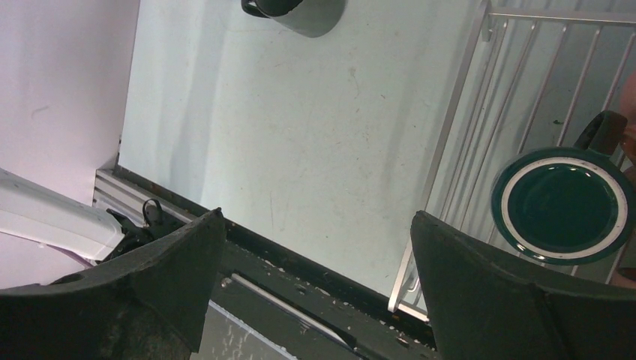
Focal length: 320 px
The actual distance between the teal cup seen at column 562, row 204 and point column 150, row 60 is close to 0.70 m.
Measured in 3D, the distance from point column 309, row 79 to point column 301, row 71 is 0.02 m.
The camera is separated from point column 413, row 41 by 0.38 m.
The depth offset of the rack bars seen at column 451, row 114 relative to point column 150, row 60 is -0.27 m.
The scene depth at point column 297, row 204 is 0.47 m.
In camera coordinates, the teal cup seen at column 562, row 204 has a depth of 0.22 m.
